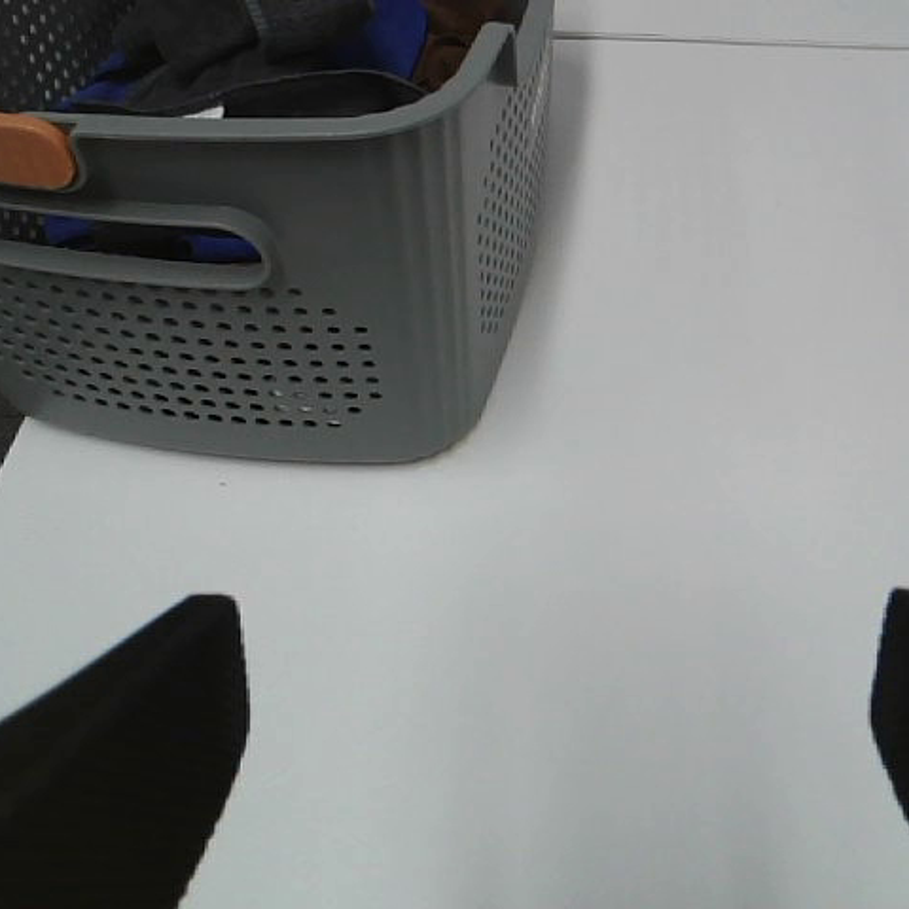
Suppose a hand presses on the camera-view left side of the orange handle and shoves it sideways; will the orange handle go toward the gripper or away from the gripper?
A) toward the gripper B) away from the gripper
A)
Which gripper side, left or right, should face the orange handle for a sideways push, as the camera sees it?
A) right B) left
B)
